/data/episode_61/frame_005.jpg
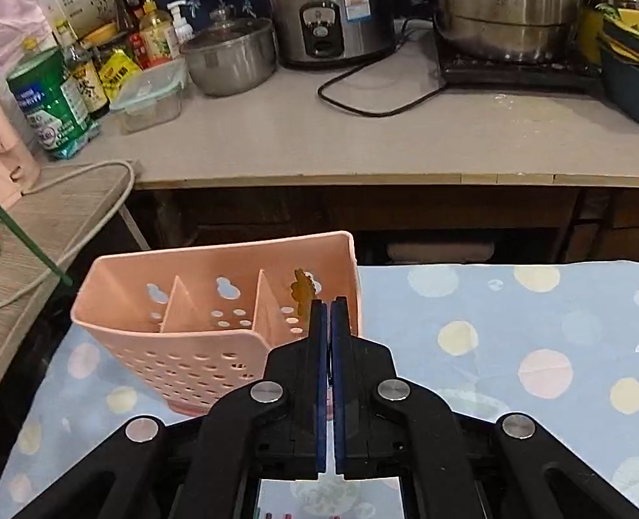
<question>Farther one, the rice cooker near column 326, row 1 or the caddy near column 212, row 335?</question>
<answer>The rice cooker.</answer>
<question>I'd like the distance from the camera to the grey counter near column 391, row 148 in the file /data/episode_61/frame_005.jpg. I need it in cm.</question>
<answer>48.2 cm.</answer>
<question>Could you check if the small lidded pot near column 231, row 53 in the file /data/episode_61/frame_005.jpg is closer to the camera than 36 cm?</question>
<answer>No.</answer>
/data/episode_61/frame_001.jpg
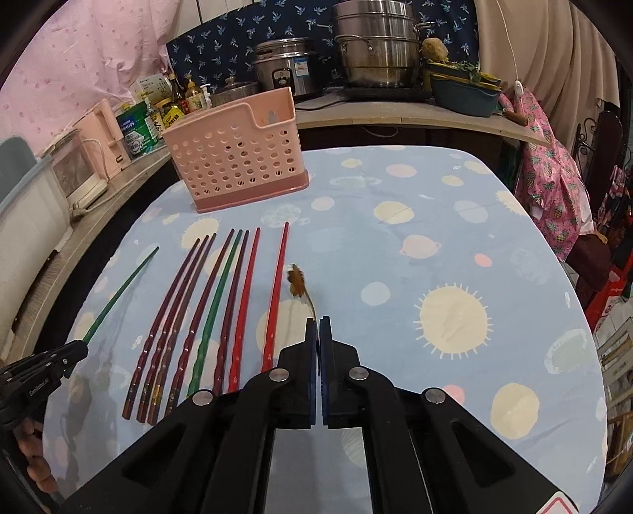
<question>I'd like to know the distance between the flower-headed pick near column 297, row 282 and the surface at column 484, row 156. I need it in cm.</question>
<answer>75.2 cm.</answer>
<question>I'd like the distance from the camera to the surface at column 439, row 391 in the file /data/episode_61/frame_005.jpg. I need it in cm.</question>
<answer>29.9 cm.</answer>
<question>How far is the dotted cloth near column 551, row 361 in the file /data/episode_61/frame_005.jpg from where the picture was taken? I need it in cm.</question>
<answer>28.9 cm.</answer>
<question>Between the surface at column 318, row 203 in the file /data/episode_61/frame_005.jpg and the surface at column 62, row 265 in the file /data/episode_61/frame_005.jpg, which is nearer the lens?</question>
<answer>The surface at column 62, row 265 in the file /data/episode_61/frame_005.jpg.</answer>
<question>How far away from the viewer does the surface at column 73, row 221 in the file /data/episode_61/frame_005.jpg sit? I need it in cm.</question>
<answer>45.1 cm.</answer>
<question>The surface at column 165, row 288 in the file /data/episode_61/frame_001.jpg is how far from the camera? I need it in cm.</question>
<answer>24.9 cm.</answer>
